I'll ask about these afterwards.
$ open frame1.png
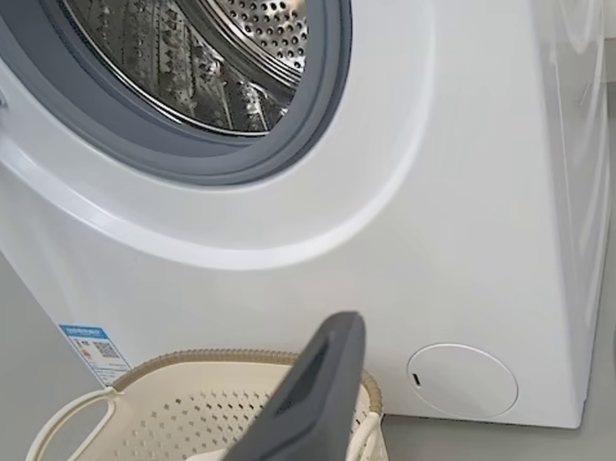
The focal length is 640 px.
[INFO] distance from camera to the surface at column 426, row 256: 503 millimeters.
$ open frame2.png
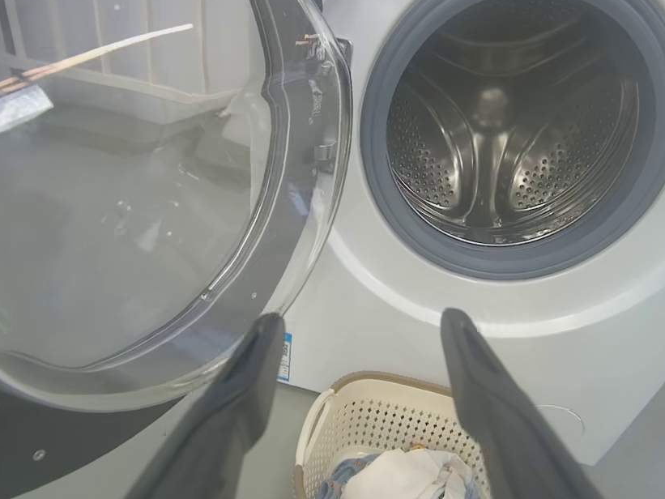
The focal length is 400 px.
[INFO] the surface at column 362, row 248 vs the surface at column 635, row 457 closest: The surface at column 362, row 248.
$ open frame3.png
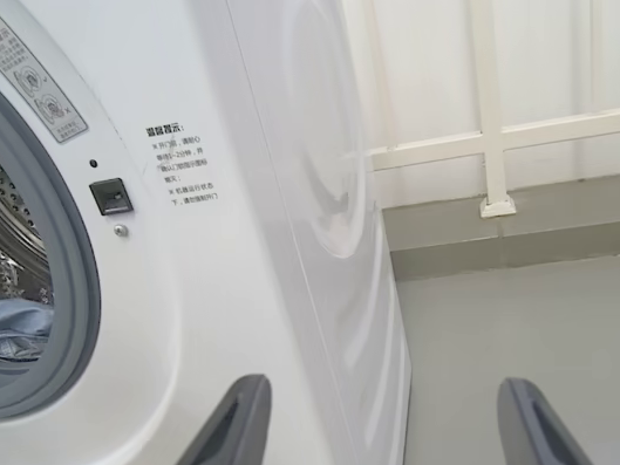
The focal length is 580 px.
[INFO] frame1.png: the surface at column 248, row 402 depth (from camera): 658 millimeters.
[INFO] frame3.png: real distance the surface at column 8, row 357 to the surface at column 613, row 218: 986 millimeters.
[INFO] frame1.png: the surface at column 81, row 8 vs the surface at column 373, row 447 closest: The surface at column 373, row 447.
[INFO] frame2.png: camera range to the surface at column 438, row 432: 556 millimeters.
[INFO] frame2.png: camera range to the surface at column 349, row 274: 522 millimeters.
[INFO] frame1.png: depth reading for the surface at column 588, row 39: 559 millimeters.
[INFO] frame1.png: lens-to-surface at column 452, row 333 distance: 543 millimeters.
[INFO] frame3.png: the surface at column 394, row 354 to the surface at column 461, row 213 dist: 560 millimeters.
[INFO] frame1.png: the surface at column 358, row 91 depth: 469 millimeters.
